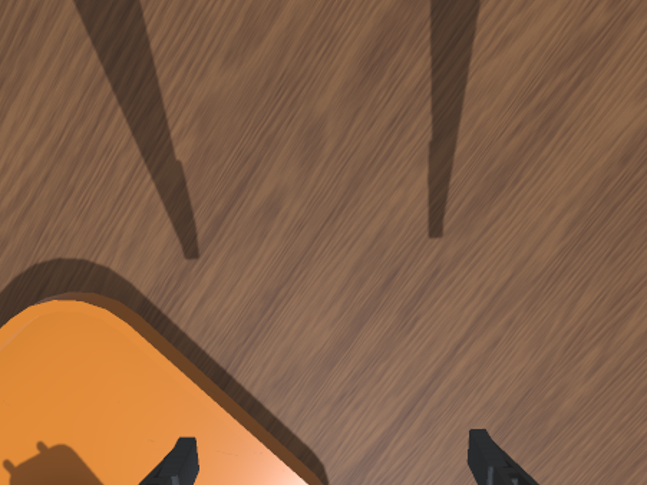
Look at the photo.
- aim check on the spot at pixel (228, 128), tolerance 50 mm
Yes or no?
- no
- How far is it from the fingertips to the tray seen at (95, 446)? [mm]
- roughly 126 mm
